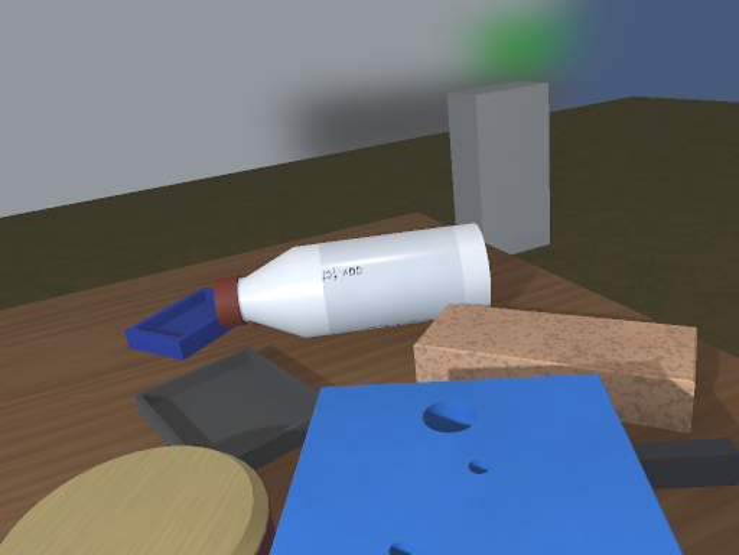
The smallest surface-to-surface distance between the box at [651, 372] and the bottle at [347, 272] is 1.0 cm.
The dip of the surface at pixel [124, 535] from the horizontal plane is 0°.
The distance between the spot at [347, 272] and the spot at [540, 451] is 19.6 cm.
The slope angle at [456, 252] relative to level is 45°.
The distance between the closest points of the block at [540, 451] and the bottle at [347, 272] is 13.6 cm.
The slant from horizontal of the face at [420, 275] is 67°.
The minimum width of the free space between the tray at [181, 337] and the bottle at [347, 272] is 0.8 cm.
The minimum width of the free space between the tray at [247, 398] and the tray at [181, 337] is 3.6 cm.
